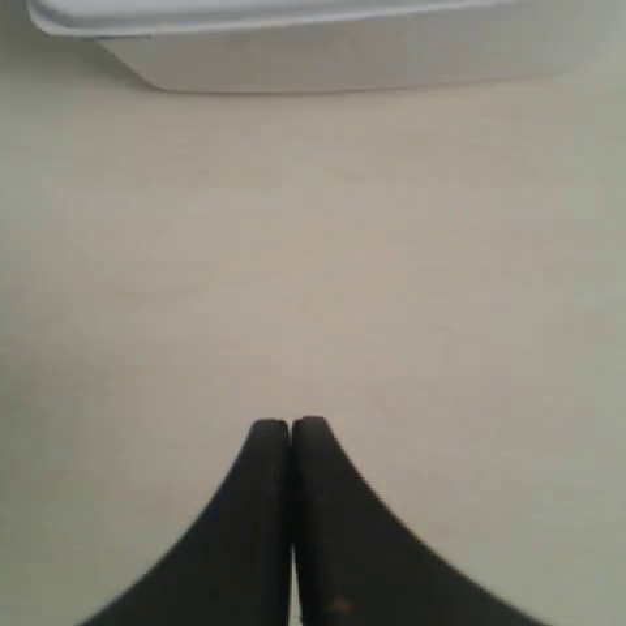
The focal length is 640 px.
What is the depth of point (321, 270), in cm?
22.3
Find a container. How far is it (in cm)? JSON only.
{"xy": [320, 38], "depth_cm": 18.1}
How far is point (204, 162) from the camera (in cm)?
24.3
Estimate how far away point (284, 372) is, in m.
0.222
